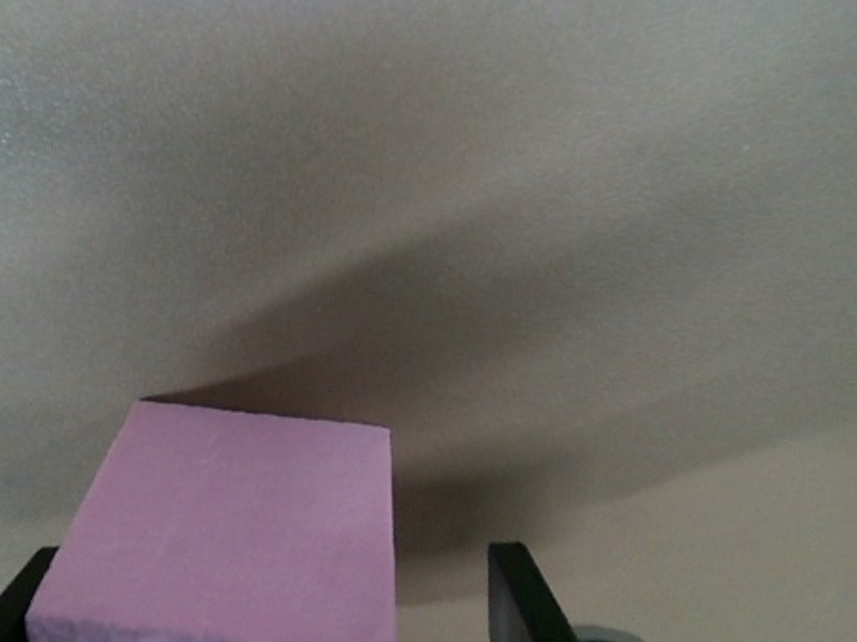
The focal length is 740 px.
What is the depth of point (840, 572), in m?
0.18
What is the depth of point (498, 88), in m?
0.14
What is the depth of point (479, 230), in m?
0.15
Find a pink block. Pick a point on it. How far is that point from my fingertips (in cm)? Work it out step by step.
Where the fingertips would meet: pixel (285, 557), depth ~ 16.4 cm
Pink block: pixel (218, 595), depth ~ 11.9 cm
Forward = object depth - fingertip depth = 11.9 - 16.4 = -4.5 cm
Right of the fingertips ~ -0.8 cm
Down from the fingertips ~ -1.0 cm
Distance = sqrt(forward**2 + right**2 + down**2) = sqrt((-4.5)**2 + (-0.8)**2 + (-1.0)**2) = 4.7 cm
